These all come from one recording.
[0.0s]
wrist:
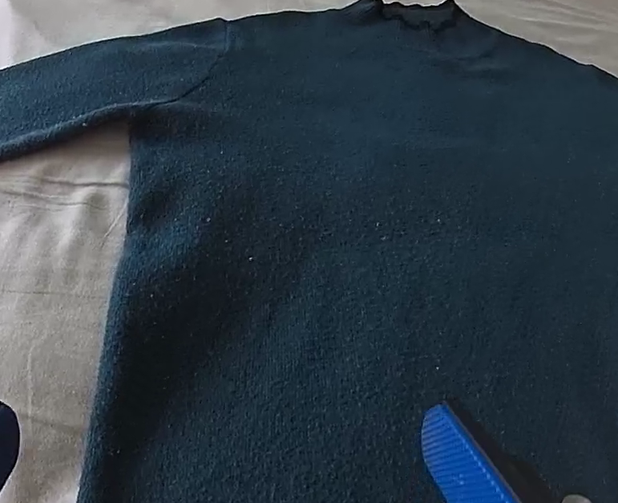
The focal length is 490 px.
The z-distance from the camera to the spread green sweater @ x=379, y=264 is 217 mm.
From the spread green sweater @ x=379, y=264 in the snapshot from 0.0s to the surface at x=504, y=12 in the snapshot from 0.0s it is 485 mm.
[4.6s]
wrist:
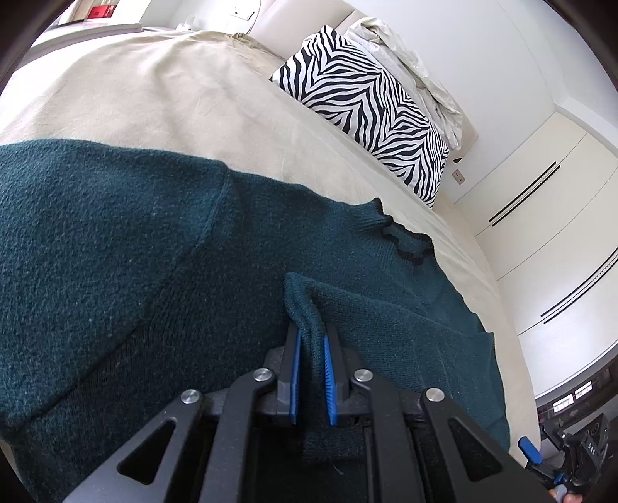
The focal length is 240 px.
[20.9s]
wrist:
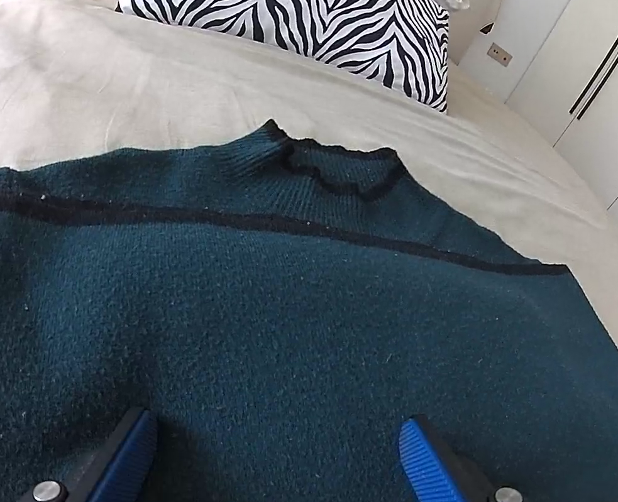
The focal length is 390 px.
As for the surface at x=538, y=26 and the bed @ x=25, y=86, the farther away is the surface at x=538, y=26.
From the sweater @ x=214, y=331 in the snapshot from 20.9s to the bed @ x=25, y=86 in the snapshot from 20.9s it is 254 mm.
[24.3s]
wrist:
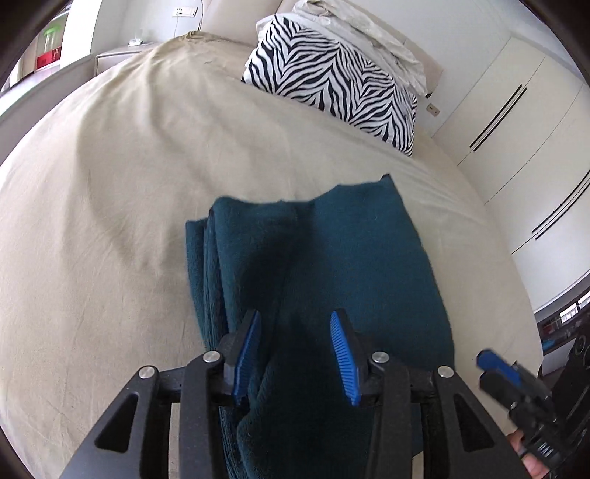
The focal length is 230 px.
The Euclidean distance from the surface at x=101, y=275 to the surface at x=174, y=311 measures 68 mm.
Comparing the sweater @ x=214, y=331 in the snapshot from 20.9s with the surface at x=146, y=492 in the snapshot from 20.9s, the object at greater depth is the sweater @ x=214, y=331 in the snapshot from 20.9s.
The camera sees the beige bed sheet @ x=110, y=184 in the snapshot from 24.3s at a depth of 160 mm.
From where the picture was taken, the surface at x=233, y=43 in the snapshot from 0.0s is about 358 mm away.
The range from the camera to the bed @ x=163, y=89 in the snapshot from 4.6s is 152 mm.
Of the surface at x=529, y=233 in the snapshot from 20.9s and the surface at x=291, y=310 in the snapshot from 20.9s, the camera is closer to the surface at x=291, y=310 in the snapshot from 20.9s.
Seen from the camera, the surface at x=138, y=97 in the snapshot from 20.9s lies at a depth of 250 mm.
